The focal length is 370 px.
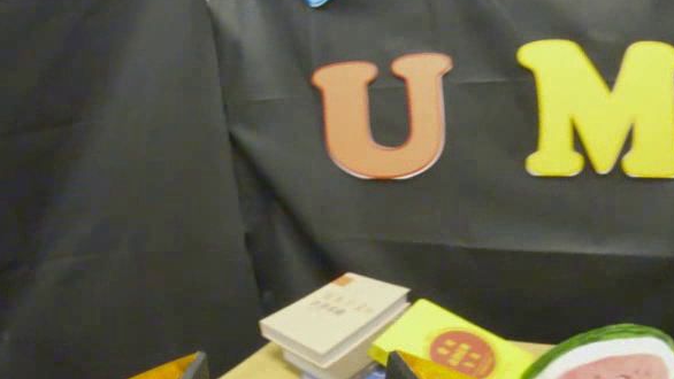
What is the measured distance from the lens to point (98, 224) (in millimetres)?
761

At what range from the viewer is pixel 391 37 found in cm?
75.9

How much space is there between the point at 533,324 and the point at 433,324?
30.4cm

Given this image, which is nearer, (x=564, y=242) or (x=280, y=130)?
(x=564, y=242)

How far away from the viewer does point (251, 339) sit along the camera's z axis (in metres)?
1.078

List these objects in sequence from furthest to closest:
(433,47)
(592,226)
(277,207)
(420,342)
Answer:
(277,207)
(433,47)
(592,226)
(420,342)

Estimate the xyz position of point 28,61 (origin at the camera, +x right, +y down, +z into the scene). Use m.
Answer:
(-0.704, -0.351, 0.578)

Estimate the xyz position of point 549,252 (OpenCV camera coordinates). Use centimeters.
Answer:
(44.6, 14.6, 67.1)

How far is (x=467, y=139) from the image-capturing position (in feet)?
2.391

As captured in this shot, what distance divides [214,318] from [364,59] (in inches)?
35.57

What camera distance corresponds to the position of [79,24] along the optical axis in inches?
25.93

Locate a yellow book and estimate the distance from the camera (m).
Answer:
[449,345], 0.550 m

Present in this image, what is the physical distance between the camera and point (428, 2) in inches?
27.41

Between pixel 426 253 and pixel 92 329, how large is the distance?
858 millimetres

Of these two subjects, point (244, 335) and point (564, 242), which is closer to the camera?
point (564, 242)

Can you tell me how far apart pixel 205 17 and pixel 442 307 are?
3.614 feet

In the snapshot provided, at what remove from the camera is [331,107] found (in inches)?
34.06

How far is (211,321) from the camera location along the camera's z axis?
97.7 cm
